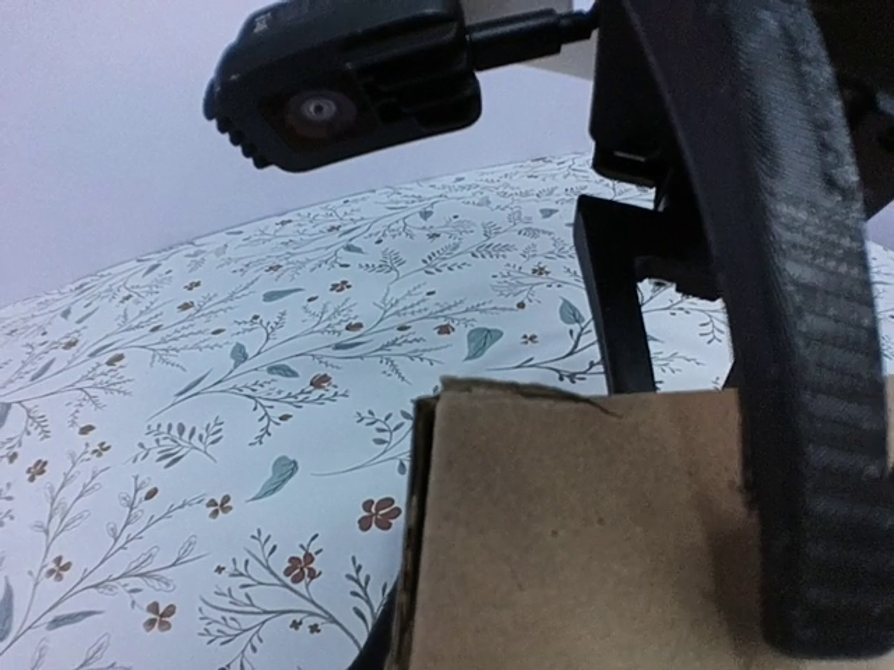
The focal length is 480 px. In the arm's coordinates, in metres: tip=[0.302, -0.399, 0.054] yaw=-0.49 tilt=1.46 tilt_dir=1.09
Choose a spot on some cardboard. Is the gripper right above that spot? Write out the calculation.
Cardboard: at (581, 536)
Spot straight below the gripper: (455, 654)
Offset right in the picture: about 0.018 m
Offset up in the picture: about -0.022 m (measured in the arm's xy plane; from this camera angle, the point appears above the landing spot)
Picture right, in the arm's axes = (cos(yaw), sin(yaw)) = (cos(-0.49), sin(-0.49)) = (0.882, -0.471)
Picture up, in the arm's axes = (-sin(yaw), cos(yaw)) = (0.471, 0.882)
Move = offset right * picture right + offset up * picture up = 0.018 * (0.882, -0.471) + (-0.022) * (0.471, 0.882) = (0.006, -0.028) m
Target = tip + move = (0.302, -0.399) + (0.006, -0.028) = (0.308, -0.427) m
Distance to move = sqrt(0.006^2 + (-0.028)^2) = 0.029 m
Lined up (within 0.02 m)? 0.029 >= 0.02, so no
